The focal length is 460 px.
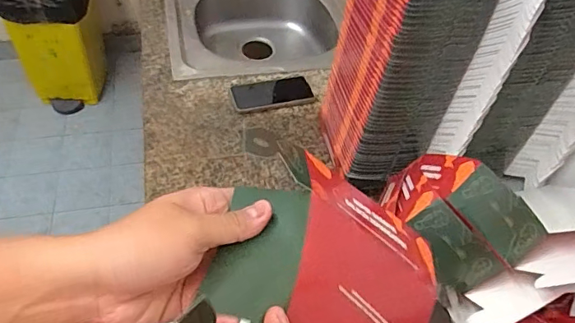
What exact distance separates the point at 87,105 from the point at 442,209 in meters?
1.846

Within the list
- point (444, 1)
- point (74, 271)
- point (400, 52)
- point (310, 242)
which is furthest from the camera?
point (400, 52)

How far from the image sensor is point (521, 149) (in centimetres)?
74.0

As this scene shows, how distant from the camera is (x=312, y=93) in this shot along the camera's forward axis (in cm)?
94.5

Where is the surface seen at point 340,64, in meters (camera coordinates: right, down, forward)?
(0.086, -0.161, 0.757)

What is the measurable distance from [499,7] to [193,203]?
448mm

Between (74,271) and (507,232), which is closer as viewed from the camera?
(74,271)

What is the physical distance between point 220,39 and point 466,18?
2.935 ft

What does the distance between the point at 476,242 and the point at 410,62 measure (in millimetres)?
227

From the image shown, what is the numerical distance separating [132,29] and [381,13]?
1910mm

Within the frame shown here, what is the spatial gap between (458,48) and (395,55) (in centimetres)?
8.0

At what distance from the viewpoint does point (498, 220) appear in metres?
0.534

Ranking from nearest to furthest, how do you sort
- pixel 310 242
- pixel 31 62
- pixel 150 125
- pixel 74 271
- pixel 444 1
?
pixel 74 271
pixel 310 242
pixel 444 1
pixel 150 125
pixel 31 62

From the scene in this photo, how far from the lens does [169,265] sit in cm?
29.3

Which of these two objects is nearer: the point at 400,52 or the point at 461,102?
the point at 400,52

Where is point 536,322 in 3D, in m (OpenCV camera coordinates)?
(0.289, 0.186, 0.566)

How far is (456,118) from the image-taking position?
0.671 metres

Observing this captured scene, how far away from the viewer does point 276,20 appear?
1.339 metres

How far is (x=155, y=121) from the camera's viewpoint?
2.877 ft

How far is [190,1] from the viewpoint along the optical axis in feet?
3.965

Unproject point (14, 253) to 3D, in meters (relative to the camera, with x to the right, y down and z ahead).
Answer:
(-0.178, 0.060, 0.298)

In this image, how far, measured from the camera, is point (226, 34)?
132.2 centimetres
